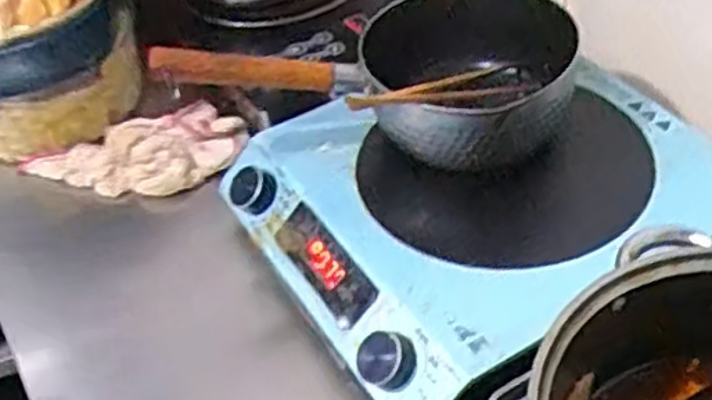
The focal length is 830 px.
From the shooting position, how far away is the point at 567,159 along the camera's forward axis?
71.0cm

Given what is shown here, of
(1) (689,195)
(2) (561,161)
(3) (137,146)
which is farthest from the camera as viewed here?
(3) (137,146)

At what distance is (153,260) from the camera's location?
90.1cm

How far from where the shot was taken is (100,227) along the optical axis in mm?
900

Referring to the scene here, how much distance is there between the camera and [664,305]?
486mm

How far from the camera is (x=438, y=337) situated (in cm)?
58.9

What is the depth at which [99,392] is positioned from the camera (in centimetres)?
105.8

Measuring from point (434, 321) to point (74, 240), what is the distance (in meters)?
0.499

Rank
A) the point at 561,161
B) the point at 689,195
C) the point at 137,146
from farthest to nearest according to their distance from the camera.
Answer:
the point at 137,146 > the point at 561,161 > the point at 689,195

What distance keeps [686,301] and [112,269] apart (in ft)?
2.126

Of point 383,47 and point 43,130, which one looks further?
point 43,130

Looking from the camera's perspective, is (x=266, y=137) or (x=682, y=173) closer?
(x=682, y=173)

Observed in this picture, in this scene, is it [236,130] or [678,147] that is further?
[236,130]

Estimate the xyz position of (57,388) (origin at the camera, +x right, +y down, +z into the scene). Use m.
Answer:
(-0.384, 0.243, 1.089)

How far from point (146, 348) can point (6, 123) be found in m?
0.302

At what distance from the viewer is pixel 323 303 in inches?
25.77

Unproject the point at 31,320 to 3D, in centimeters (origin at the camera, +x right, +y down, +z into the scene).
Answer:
(-40.0, 14.9, 104.9)

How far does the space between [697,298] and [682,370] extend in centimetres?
5.0

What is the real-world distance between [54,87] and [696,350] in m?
0.650

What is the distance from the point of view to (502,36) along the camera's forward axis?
28.70 inches

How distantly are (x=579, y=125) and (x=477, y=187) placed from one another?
0.337ft

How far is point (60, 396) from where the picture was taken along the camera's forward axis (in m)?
1.092

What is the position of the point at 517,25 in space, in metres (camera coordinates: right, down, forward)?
(0.141, -0.152, 0.728)
